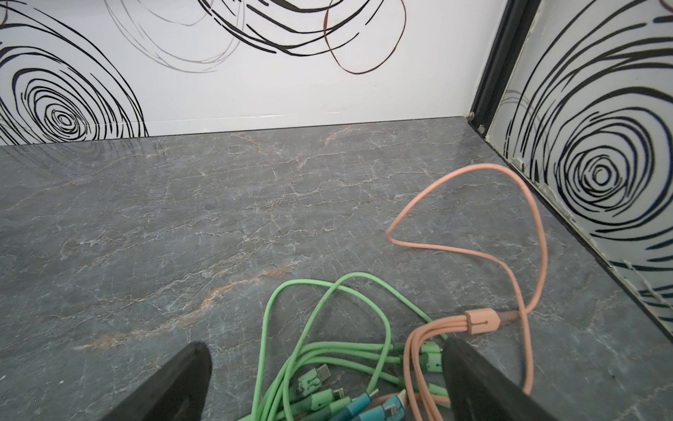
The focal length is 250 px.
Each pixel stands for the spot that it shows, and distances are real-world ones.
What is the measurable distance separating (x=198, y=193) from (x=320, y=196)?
156 mm

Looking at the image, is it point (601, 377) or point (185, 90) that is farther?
point (185, 90)

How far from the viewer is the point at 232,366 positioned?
17.4cm

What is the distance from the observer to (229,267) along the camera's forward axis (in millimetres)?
231

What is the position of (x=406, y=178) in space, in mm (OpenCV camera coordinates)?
(87, -38, 320)

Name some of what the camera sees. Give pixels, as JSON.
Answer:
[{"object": "pink cable", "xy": [531, 219]}]

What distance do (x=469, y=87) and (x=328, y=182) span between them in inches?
12.54

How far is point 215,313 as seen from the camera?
20.0cm

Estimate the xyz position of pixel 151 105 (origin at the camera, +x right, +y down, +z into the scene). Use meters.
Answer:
(-0.335, -0.177, 0.431)

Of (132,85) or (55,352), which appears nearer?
(55,352)

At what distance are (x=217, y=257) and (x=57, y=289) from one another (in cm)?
14.4

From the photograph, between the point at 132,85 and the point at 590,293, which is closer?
the point at 590,293

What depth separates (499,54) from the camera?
0.396m

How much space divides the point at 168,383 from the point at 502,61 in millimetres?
522

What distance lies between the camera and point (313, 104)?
17.51 inches

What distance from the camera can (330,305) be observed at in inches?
8.07

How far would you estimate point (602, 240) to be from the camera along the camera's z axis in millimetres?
288

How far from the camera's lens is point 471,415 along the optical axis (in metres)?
0.080
